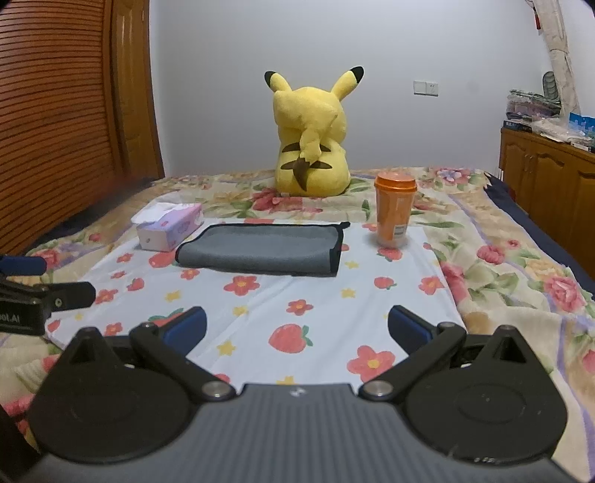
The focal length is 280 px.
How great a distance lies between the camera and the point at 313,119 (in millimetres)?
728

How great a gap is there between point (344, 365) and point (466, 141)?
1.85m

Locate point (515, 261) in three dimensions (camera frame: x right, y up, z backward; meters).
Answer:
(0.465, -0.039, -0.458)

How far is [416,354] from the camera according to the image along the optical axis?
0.229 ft

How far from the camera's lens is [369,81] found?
4.894ft

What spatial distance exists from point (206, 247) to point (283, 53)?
158.0 centimetres

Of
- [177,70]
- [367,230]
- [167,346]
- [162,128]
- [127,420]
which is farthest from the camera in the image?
[162,128]

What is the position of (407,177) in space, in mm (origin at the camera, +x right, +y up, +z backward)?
(198, 121, -468)

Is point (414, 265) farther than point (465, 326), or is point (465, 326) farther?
point (414, 265)

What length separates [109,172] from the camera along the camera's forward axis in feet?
2.94

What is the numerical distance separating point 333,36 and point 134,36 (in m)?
1.44

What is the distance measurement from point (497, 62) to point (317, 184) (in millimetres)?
1720

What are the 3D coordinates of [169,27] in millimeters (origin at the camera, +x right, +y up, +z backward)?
(-985, 1647, -1425)

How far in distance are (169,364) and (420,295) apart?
1.265ft

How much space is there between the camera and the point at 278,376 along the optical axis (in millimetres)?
273

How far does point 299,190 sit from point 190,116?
1.47m

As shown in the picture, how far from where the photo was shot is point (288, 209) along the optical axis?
2.540 ft

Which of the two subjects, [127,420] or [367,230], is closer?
[127,420]

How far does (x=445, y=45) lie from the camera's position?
1254 millimetres

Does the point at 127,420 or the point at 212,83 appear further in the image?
the point at 212,83

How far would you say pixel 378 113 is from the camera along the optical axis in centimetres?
158.2

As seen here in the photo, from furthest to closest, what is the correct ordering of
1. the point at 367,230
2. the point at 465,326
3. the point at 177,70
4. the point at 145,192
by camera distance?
the point at 177,70, the point at 145,192, the point at 367,230, the point at 465,326

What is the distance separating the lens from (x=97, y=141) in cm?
81.0
